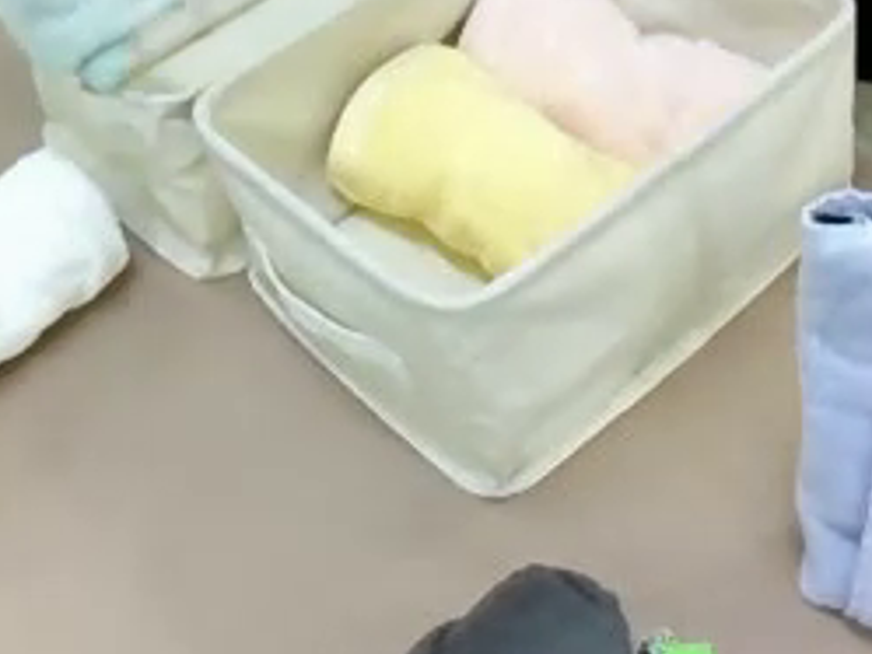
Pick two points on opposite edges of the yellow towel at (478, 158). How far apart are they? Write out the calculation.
Real size: about 8.4 cm
Edge pixels: (430, 233), (519, 98)
Size in pixels = sqrt((519 - 430)^2 + (233 - 98)^2) = 162 px
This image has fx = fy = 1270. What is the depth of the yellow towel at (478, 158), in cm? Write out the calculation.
Distance = focal length * real size / size in pixels = 1270 * 8.4 / 162 = 65.9 cm
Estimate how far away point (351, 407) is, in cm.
65.6
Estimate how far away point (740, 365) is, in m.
0.615
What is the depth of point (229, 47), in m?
0.870
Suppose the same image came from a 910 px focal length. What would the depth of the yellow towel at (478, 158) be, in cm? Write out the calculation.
Distance = focal length * real size / size in pixels = 910 * 8.4 / 162 = 47.2 cm
